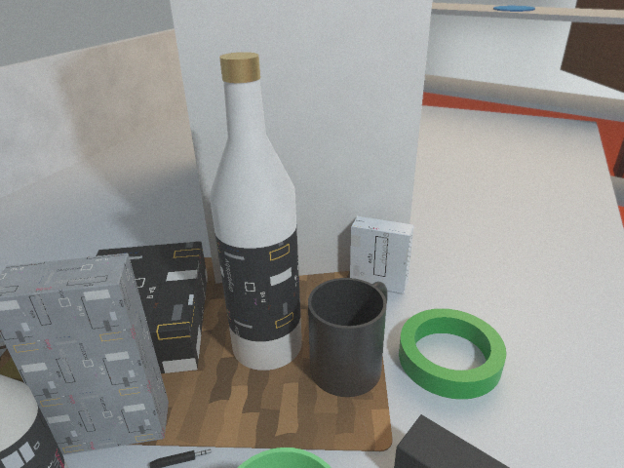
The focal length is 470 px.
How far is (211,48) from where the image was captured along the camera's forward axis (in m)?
0.463

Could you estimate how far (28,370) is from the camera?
13.80 inches

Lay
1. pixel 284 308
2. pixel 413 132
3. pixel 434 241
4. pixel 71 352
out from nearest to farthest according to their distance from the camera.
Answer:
pixel 71 352 < pixel 284 308 < pixel 413 132 < pixel 434 241

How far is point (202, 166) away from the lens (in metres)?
0.525

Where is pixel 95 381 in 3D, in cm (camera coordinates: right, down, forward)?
(-17.1, 11.6, 36.7)

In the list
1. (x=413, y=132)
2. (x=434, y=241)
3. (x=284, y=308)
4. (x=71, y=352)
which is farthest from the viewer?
(x=434, y=241)

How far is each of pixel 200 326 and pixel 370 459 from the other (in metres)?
0.235

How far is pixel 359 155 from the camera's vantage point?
542 millimetres

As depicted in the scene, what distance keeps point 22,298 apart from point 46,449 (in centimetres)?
12.4

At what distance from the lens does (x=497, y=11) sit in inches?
44.79

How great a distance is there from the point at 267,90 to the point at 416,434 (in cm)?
35.7

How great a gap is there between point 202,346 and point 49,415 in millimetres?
165

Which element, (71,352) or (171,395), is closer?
(71,352)

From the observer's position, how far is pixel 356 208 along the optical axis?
0.578m

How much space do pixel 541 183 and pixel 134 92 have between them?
0.900 meters

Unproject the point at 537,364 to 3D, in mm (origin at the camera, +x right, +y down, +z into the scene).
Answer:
(233, 135, 482)

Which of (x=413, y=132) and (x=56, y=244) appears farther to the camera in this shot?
(x=56, y=244)

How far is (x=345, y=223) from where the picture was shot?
23.13 inches

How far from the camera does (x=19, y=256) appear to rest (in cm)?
67.7

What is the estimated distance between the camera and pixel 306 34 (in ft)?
1.534

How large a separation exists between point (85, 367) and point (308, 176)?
306 mm

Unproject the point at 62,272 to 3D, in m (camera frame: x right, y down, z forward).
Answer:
(-0.181, 0.028, 0.338)
